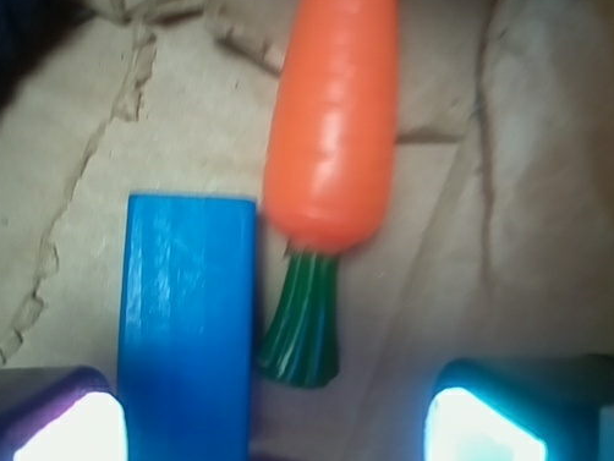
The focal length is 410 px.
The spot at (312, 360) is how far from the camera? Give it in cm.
Somewhere near 9.3 cm.
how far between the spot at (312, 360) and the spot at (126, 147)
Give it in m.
Roughly 0.072 m in a straight line.
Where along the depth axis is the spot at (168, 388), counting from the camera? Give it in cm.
Around 8.5 cm.
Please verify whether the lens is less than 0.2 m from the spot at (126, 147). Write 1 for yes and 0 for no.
1
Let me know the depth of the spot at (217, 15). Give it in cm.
Roughly 10.7 cm.
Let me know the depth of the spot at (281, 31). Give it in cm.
Approximately 10.9 cm.
